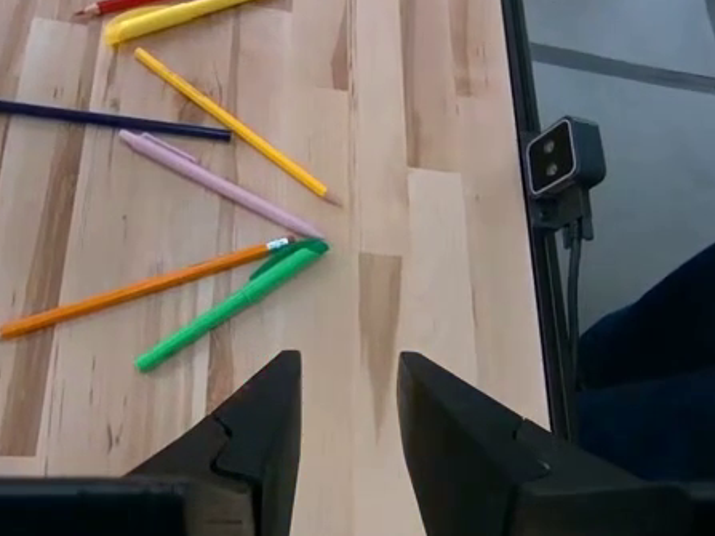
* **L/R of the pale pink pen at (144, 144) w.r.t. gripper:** left
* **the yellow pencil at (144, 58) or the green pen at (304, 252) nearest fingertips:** the green pen
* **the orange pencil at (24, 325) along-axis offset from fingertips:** 17.0 centimetres
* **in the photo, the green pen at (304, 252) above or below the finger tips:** above
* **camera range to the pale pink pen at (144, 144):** 33.6 centimetres
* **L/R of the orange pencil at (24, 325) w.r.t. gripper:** left
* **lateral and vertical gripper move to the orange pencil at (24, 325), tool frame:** left by 17.3 centimetres / down by 6.4 centimetres
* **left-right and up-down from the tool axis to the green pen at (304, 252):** left by 1.5 centimetres / down by 3.7 centimetres
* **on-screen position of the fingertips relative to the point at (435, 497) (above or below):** above
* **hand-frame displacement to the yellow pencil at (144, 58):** left by 12.5 centimetres / up by 8.3 centimetres / forward by 28.9 centimetres
